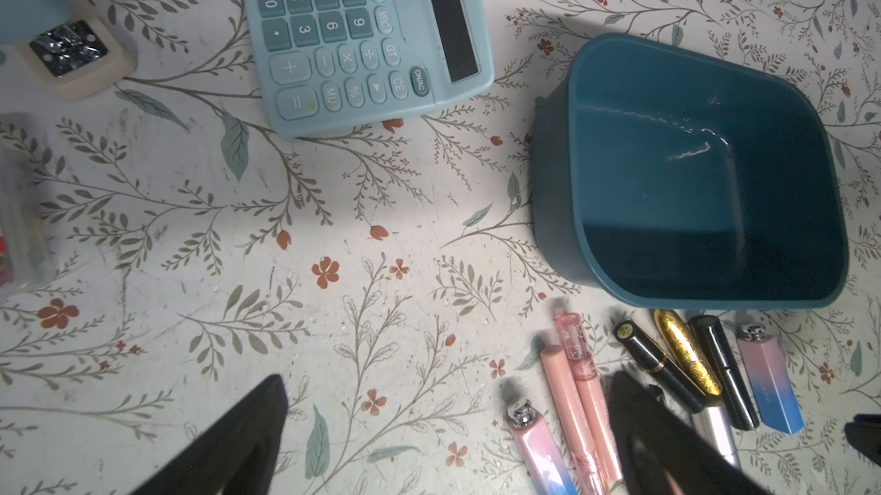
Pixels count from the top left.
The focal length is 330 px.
> Tell me the distance between the camera and the calculator.
A) 21 centimetres
B) 13 centimetres
C) 5 centimetres
D) 8 centimetres
A
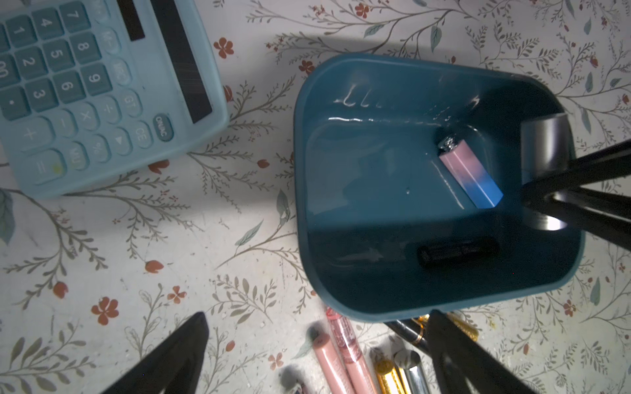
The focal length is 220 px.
> Tell me the distance between the camera and the light blue calculator.
A) 15 centimetres
B) 26 centimetres
A
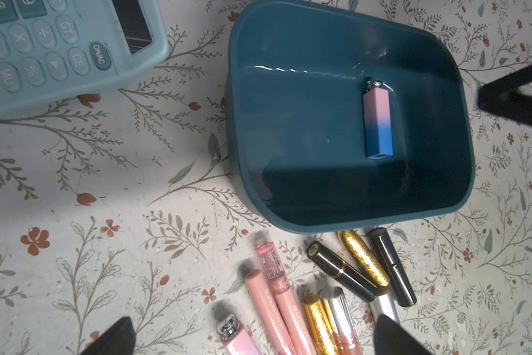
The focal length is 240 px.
> Tell me the distance between the camera and the calculator.
A) 16 centimetres
B) 44 centimetres
C) 26 centimetres
A
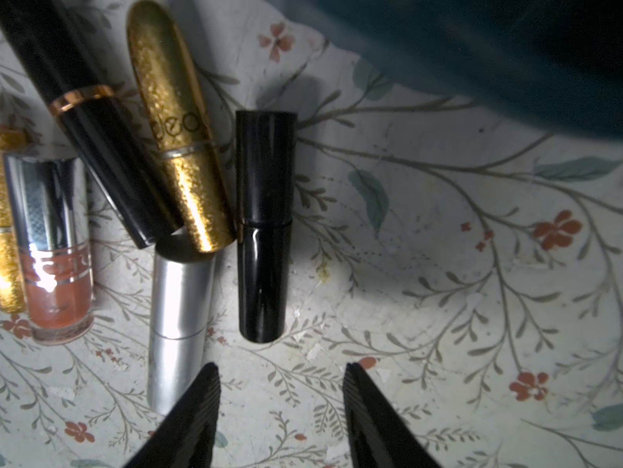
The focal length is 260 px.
> Tell me the distance between the camera and the slim gold tube seen at (x=160, y=55).
A) 2 centimetres
B) 1 centimetre
C) 8 centimetres
D) 4 centimetres
C
